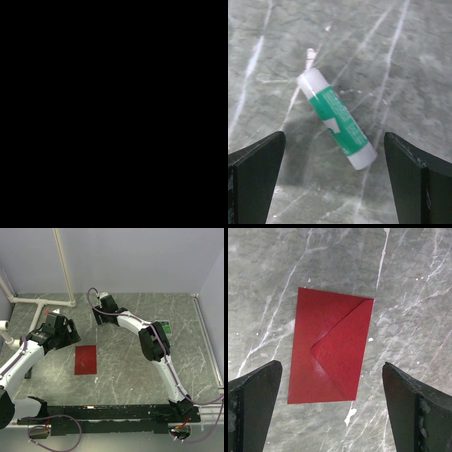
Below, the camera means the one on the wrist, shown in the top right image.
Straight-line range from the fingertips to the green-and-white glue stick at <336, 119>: sixteen millimetres.
